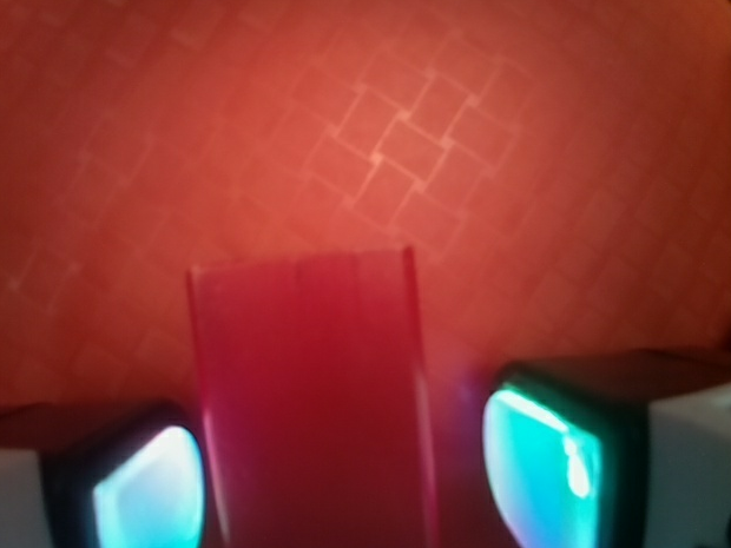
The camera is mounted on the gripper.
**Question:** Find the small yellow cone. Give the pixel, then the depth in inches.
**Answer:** I can't find the small yellow cone in this picture.

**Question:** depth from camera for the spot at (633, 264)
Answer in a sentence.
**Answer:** The z-distance from the camera to the spot at (633, 264) is 2.5 inches.

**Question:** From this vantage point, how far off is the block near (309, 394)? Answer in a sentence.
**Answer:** The estimated depth of the block near (309, 394) from the camera is 1.9 inches.

